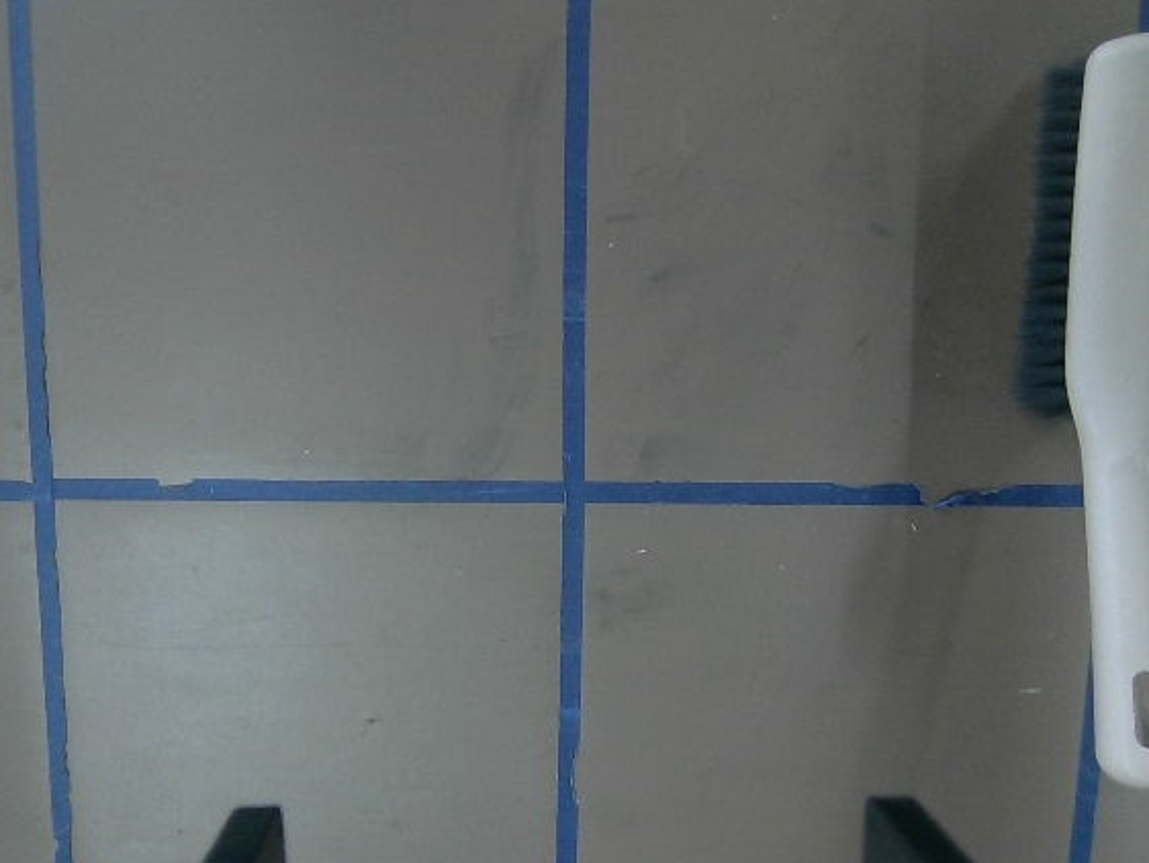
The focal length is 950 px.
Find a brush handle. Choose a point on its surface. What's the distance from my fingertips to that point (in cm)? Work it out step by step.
Where the fingertips would meet: at (570, 830), depth ~ 16.0 cm
Brush handle: at (1111, 213), depth ~ 35.2 cm
Forward = object depth - fingertip depth = 35.2 - 16.0 = 19.2 cm
Right of the fingertips ~ 21.6 cm
Down from the fingertips ~ -15.8 cm
Straight-line distance = sqrt(forward**2 + right**2 + down**2) = sqrt(19.2**2 + 21.6**2 + (-15.8)**2) = 32.9 cm
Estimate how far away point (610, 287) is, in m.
0.416
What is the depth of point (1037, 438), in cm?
41.6
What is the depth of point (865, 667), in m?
0.434
